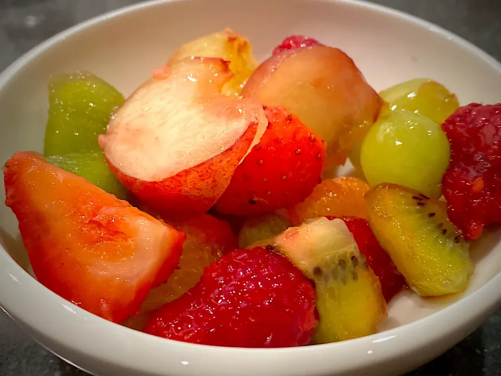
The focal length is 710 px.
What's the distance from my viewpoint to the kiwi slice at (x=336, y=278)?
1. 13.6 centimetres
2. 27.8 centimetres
1. 13.6 centimetres
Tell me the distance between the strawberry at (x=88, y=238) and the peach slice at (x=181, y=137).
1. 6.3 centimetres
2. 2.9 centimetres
2. 2.9 centimetres
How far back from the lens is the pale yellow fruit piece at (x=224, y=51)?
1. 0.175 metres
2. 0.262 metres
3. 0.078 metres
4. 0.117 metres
1. 0.175 metres
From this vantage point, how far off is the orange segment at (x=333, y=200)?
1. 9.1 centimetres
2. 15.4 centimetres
2. 15.4 centimetres
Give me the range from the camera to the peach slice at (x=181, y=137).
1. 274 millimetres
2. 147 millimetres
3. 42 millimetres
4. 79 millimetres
2. 147 millimetres
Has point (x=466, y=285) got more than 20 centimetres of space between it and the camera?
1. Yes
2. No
2. No
